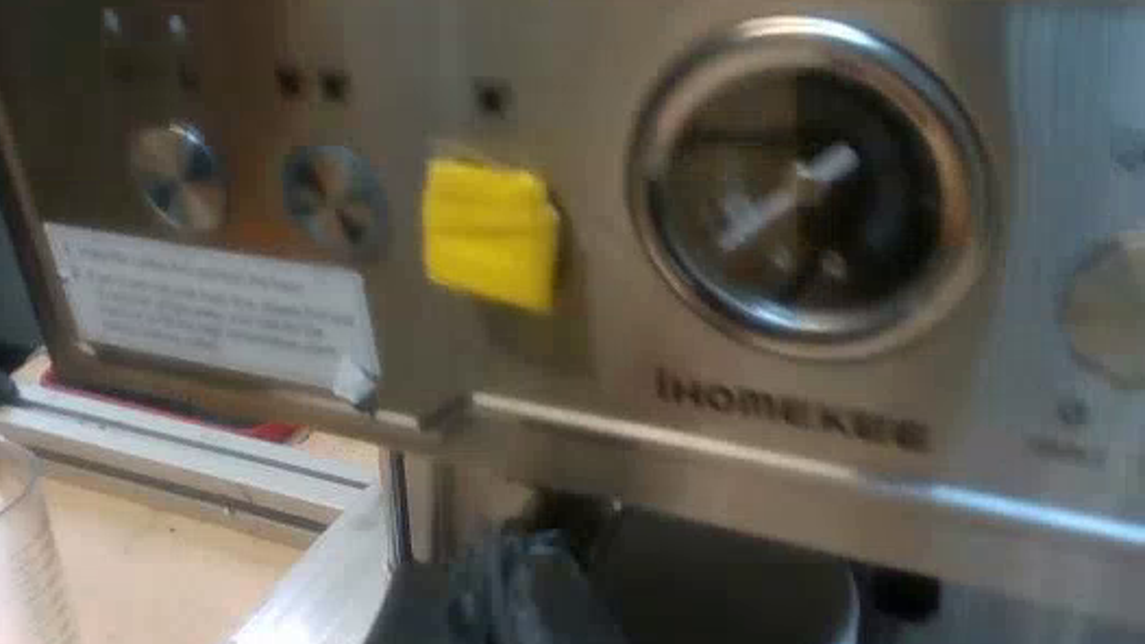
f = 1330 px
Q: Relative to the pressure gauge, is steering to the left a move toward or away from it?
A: away from
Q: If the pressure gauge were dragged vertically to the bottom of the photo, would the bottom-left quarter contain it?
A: no
